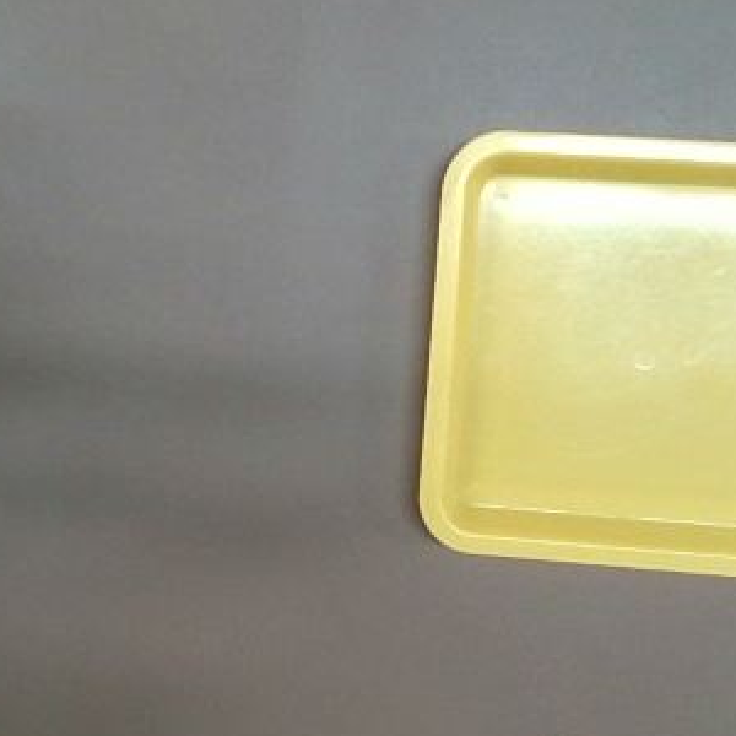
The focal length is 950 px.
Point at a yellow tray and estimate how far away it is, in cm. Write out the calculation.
Position in the image: (710, 352)
Opposite edges: (703, 571), (735, 145)
Span in the image = √((735 - 703)² + (571 - 145)²) = 427 px
True span ≈ 26.3 cm
Depth = focal length × true span / span in the image = 950 × 26.3 / 427 = 58.5 cm
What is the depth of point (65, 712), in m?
0.702
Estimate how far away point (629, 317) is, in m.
0.605
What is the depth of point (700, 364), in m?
0.605
